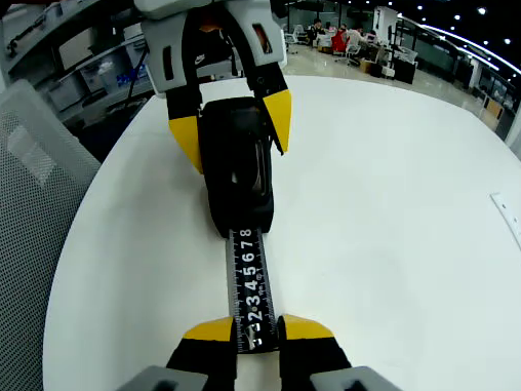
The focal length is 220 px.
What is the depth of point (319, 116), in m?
0.299
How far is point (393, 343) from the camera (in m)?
0.107
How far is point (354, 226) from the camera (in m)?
0.169
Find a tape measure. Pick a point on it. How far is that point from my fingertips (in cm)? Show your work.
Where the fingertips would meet: at (266, 315), depth ≈ 12.5 cm
Tape measure: at (252, 310), depth ≈ 11.6 cm
Ahead = object depth − fingertip depth = 11.6 − 12.5 = -0.9 cm
Right of the fingertips ≈ -0.8 cm
Down from the fingertips ≈ -0.8 cm
Total distance = √(ahead² + right² + down²) = √((-0.9)² + (-0.8)² + (-0.8)²) = 1.4 cm
